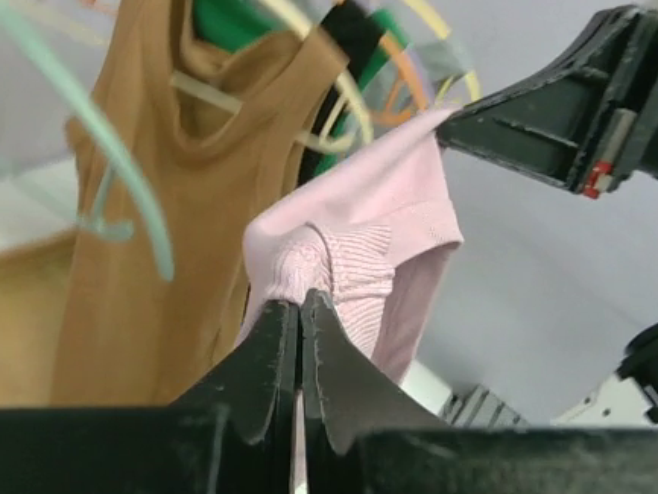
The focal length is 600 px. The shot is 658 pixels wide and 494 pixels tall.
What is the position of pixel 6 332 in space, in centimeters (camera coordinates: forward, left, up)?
(69.2, 38.7, -10.2)

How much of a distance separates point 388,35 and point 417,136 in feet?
0.93

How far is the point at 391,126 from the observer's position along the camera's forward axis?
2.055ft

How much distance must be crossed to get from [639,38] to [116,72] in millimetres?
386

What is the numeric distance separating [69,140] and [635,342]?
1.864 ft

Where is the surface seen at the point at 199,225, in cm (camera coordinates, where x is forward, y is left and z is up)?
(58.7, 12.9, 2.1)

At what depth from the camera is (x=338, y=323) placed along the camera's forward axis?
11.7 centimetres

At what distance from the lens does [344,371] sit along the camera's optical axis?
0.302 feet

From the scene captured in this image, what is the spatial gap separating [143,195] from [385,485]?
316 mm

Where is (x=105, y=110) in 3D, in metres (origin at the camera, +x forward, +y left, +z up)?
(0.500, 0.194, 0.118)

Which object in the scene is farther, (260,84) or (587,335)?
(587,335)

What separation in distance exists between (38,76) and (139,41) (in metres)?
0.41

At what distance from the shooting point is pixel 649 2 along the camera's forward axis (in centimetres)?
32.4

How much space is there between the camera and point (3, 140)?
827 millimetres

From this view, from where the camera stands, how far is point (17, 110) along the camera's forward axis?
31.98 inches

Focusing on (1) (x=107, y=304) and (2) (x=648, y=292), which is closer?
(1) (x=107, y=304)

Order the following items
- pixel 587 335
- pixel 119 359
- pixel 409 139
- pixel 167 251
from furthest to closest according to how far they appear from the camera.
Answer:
pixel 587 335 → pixel 119 359 → pixel 167 251 → pixel 409 139

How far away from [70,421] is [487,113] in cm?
33.0

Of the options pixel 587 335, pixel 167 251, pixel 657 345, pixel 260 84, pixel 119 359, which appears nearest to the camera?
pixel 167 251

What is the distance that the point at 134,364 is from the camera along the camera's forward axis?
61.9 cm

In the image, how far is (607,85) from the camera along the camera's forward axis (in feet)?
1.04

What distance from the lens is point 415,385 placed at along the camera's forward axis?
36.78 inches
